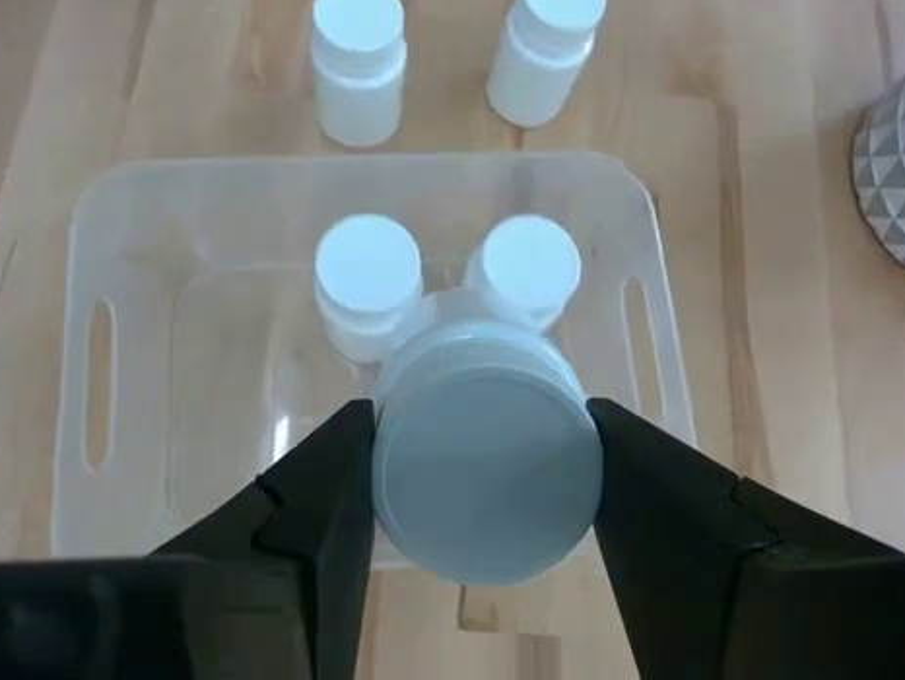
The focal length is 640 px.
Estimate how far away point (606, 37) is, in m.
0.341
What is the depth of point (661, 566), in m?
0.082
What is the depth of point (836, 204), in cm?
32.9
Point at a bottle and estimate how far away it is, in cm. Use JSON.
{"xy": [556, 12], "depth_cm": 25.6}
